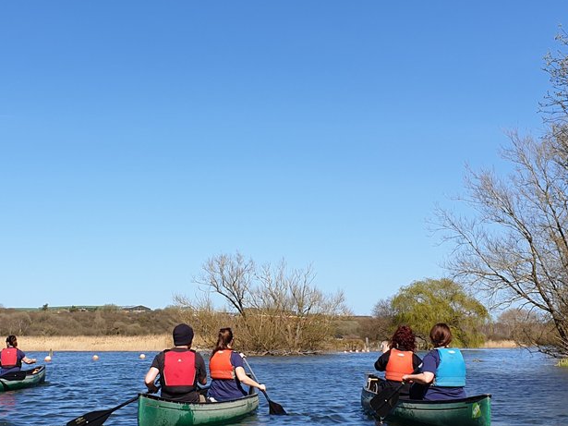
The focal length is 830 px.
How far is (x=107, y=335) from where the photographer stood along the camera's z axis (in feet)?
192

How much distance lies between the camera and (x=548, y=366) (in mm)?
33051

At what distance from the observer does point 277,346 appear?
1783 inches

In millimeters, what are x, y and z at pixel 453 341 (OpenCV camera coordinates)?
(11314, 8635, 55836)

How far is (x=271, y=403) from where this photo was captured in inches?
597

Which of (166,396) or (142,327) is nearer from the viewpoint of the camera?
(166,396)

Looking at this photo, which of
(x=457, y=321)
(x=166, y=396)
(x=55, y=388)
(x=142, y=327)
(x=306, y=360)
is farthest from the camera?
(x=142, y=327)

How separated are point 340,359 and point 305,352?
5.75 metres

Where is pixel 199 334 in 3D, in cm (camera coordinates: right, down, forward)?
(-449, 652, 4378)

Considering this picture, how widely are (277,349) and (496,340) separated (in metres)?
22.1

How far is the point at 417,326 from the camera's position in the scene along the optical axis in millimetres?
51251

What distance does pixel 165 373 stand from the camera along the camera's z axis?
474 inches

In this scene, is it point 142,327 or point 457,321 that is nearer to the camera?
point 457,321

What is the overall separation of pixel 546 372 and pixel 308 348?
63.1ft

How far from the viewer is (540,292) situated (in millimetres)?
33023

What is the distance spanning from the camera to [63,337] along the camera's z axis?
60.4 m

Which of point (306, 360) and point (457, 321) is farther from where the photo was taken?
point (457, 321)

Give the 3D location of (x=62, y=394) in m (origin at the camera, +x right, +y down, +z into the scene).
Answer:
(-5.57, 4.55, 20.29)

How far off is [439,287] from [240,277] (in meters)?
14.1

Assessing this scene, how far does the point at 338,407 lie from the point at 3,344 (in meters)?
42.4

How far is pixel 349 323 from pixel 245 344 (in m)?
8.62

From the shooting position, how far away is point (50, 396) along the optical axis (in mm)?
19368

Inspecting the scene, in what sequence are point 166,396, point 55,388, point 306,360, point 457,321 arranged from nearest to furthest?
point 166,396 → point 55,388 → point 306,360 → point 457,321
